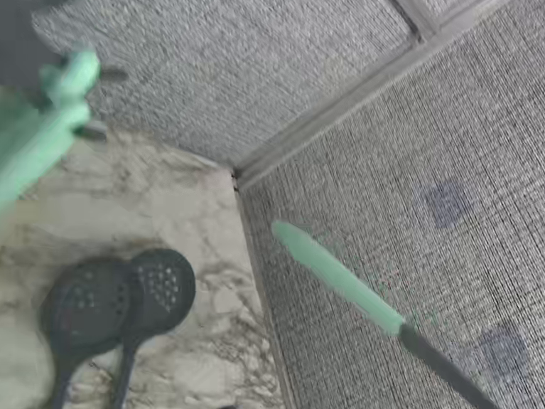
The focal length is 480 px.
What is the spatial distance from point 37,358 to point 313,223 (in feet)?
1.496

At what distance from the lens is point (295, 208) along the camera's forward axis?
3.086 ft

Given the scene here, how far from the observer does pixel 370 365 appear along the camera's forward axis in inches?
31.01

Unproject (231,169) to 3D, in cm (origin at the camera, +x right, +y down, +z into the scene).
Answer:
(-6.8, -6.7, 102.0)

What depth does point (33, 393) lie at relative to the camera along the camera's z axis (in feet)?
1.852

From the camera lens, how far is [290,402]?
0.863 metres

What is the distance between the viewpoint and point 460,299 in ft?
2.308

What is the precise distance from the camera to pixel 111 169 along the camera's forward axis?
765 mm

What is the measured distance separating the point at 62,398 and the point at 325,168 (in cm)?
51.4

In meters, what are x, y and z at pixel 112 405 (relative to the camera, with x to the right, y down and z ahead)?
(-0.153, 0.194, 0.596)

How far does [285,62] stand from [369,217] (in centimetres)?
28.8

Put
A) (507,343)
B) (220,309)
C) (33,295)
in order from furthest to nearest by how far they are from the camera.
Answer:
1. (220,309)
2. (507,343)
3. (33,295)

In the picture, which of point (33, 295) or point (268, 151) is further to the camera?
point (268, 151)

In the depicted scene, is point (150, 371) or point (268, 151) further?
point (268, 151)

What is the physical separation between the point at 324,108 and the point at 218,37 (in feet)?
0.842

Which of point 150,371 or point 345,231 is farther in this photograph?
point 345,231

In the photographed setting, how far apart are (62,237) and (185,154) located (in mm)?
278

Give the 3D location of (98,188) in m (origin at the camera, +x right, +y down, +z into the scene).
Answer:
(-0.215, -0.025, 0.736)

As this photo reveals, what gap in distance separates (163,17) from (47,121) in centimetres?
57.0

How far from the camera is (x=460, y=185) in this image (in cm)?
73.0

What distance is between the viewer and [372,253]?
2.680ft

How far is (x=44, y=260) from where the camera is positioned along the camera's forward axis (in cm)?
63.4

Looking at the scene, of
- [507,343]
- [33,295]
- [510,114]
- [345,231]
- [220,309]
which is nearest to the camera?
[33,295]
